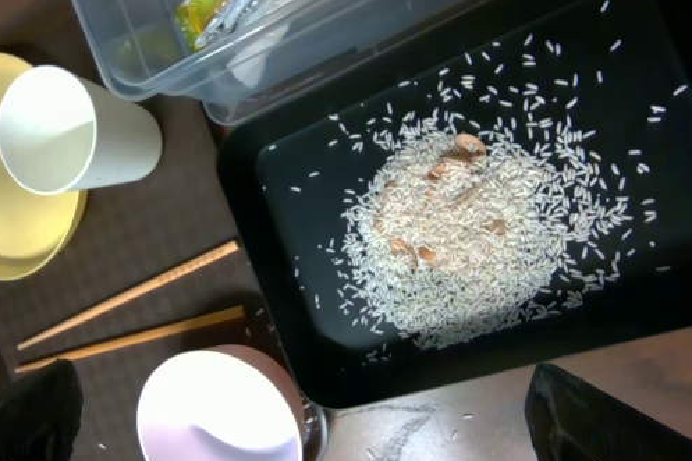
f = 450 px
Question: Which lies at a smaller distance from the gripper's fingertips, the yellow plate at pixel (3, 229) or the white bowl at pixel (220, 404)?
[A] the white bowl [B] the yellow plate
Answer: A

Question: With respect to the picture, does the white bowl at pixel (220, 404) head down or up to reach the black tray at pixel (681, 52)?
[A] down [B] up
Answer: B

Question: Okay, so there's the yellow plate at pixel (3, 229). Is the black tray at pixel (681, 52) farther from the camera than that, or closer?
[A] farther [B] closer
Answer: B

